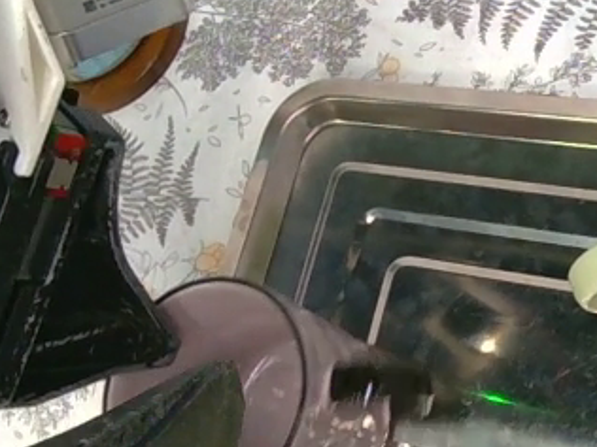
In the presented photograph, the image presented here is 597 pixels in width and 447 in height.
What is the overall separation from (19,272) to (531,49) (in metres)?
0.26

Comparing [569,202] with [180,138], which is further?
[180,138]

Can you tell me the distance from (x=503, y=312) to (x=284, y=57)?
0.646ft

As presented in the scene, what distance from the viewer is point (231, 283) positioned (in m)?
0.32

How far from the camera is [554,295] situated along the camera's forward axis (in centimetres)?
34.8

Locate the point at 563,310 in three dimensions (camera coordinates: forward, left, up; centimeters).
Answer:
(34.4, -11.6, -3.8)

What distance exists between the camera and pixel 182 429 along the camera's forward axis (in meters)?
0.12

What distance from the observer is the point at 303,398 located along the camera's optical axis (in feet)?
0.96

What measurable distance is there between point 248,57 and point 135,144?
8.2 centimetres

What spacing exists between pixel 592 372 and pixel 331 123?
18.9cm

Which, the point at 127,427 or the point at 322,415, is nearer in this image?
the point at 127,427

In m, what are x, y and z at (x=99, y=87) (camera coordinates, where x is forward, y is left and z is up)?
(0.509, 0.110, 0.077)

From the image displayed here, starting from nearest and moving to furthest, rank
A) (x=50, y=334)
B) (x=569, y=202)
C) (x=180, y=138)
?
(x=50, y=334)
(x=569, y=202)
(x=180, y=138)

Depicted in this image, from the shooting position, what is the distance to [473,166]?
1.273 ft

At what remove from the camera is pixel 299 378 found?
0.29 meters

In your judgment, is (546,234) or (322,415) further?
(546,234)

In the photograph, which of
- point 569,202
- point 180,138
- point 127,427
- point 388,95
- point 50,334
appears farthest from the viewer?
point 180,138

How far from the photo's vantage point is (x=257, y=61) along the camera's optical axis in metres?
0.48

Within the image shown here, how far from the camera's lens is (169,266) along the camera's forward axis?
0.46 meters

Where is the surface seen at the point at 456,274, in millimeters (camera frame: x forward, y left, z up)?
(374, -73, -24)

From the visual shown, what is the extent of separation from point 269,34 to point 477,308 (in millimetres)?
207

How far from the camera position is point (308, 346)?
0.30 m

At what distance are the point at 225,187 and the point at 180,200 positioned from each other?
0.03m
